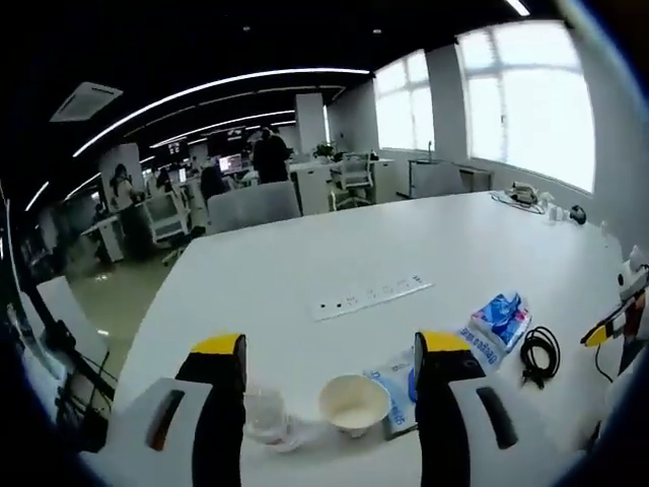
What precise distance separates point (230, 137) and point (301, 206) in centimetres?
155.9

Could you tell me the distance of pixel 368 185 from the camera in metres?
3.249

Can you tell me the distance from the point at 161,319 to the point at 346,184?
10.103ft

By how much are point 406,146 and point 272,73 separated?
288.7cm

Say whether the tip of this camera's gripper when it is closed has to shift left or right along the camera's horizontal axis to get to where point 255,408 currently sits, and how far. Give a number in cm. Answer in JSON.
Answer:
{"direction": "left", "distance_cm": 10.6}

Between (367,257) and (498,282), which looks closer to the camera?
(498,282)

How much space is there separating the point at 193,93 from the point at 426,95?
14.888ft

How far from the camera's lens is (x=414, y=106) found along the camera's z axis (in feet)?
9.457

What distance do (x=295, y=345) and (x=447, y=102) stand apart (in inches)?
127.60

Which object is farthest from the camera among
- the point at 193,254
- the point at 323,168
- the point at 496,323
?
the point at 323,168

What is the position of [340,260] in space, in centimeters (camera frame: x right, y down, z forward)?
(2.6, 5.2, 58.4)

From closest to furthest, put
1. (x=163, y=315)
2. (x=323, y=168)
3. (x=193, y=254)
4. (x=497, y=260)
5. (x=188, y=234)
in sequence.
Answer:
(x=163, y=315) → (x=497, y=260) → (x=193, y=254) → (x=188, y=234) → (x=323, y=168)

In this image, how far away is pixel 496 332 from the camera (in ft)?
0.866

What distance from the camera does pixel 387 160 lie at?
10.455ft

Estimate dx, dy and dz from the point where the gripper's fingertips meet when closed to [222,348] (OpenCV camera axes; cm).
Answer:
(-4.9, 0.1, -4.0)

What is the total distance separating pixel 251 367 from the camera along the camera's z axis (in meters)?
0.291

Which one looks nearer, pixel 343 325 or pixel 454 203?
pixel 343 325

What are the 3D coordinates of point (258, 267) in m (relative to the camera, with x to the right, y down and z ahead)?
(-0.207, 0.074, 0.583)

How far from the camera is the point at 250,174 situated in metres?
3.066

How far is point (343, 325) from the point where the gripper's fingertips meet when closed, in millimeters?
271

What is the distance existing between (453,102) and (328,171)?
214.3 centimetres

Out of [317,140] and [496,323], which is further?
[317,140]

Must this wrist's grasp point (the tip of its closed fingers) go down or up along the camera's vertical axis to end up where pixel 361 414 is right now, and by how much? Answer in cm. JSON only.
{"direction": "down", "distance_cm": 15.6}

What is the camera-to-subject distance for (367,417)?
0.186 m

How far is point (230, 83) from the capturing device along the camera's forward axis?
3354 mm

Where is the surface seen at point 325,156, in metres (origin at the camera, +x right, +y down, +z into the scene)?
(-0.096, -1.424, 3.423)

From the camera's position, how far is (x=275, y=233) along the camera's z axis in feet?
2.609
